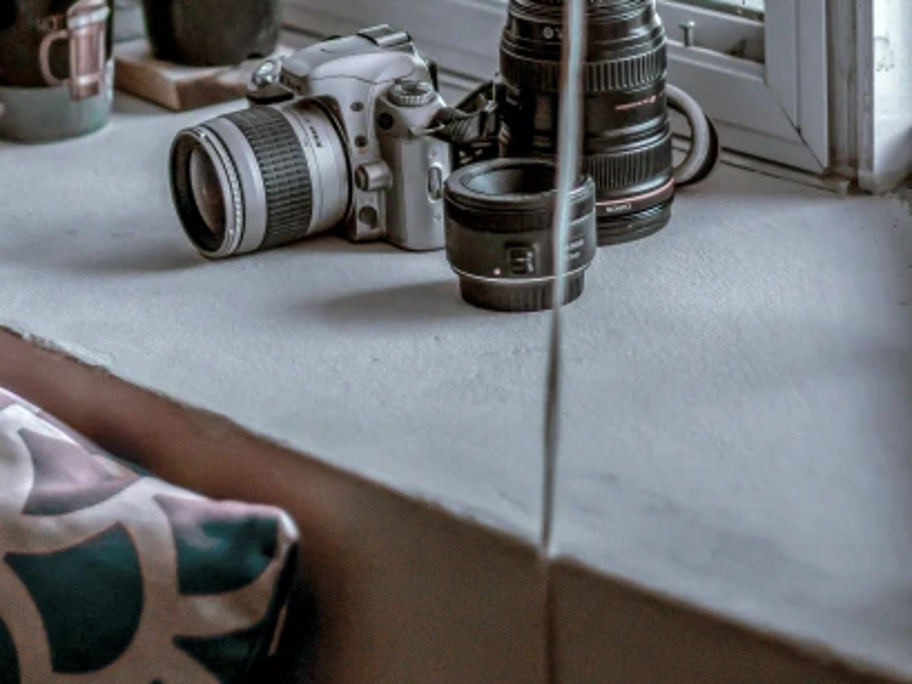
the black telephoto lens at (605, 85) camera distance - 146 centimeters.
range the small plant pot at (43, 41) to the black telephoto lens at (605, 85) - 33 centimeters.
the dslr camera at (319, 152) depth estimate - 151 centimeters.
